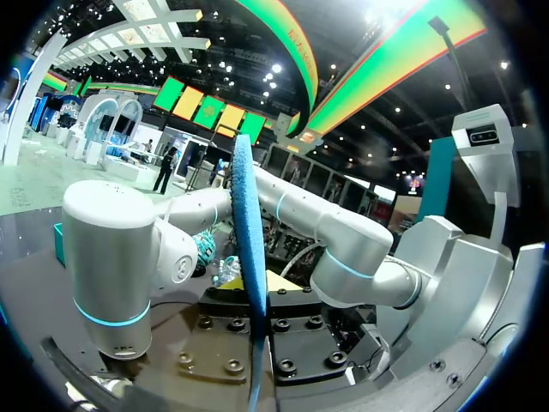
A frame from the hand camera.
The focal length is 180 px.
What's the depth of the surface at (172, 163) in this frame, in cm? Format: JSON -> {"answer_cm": 450.1}
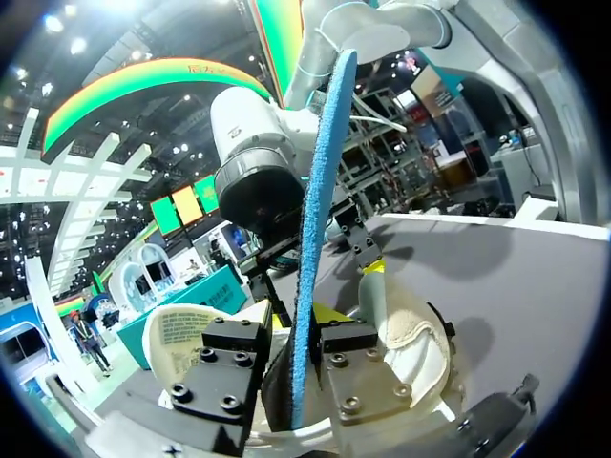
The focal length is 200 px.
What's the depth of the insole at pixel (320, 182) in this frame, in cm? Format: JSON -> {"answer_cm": 6.8}
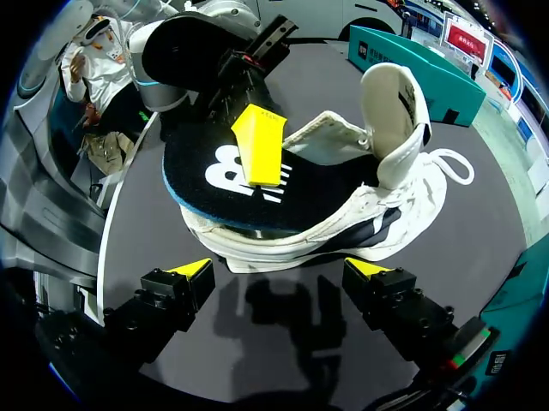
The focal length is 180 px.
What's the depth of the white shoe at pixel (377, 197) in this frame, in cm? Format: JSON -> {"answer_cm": 9.4}
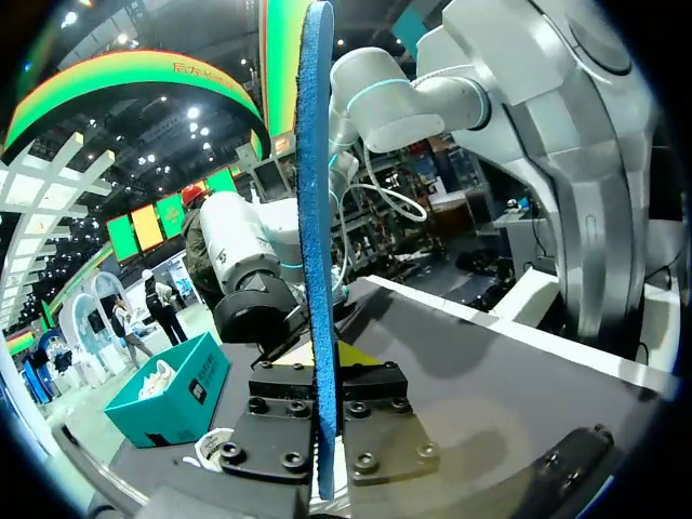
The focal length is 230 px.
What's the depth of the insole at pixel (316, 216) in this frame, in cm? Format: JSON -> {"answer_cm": 6.1}
